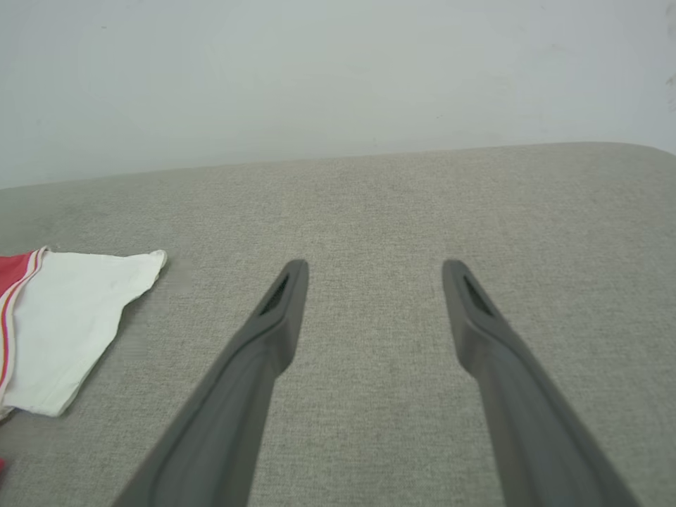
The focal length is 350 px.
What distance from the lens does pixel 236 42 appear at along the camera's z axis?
499 millimetres

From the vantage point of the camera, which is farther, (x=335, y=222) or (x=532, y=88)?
(x=532, y=88)

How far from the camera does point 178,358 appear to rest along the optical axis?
0.23 m

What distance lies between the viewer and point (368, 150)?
581 mm

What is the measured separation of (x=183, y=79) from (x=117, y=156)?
214mm

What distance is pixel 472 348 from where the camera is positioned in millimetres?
81

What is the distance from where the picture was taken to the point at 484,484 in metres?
0.16

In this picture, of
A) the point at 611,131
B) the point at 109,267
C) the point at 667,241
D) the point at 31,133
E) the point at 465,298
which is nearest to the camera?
the point at 465,298

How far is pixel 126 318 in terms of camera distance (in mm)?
265

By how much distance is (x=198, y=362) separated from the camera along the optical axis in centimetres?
22.7

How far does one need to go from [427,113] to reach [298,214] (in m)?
0.33

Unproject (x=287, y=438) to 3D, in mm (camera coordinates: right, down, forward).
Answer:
(-27, 99, 187)

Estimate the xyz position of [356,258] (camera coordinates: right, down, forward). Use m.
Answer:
(0.015, 0.003, 0.272)

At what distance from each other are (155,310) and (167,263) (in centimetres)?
5.2

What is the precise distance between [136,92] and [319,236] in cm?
47.2

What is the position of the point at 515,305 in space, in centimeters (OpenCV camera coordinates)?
(11.9, 3.5, 22.0)

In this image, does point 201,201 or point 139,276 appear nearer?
point 139,276

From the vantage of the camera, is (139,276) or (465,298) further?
(139,276)

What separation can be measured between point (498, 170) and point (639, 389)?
242mm

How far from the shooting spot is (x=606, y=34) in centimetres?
43.1

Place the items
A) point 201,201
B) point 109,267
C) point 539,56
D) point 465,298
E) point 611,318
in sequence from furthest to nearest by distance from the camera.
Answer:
point 539,56 > point 201,201 > point 109,267 > point 611,318 > point 465,298

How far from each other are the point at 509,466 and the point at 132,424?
0.710 ft

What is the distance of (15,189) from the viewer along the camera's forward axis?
0.52 meters
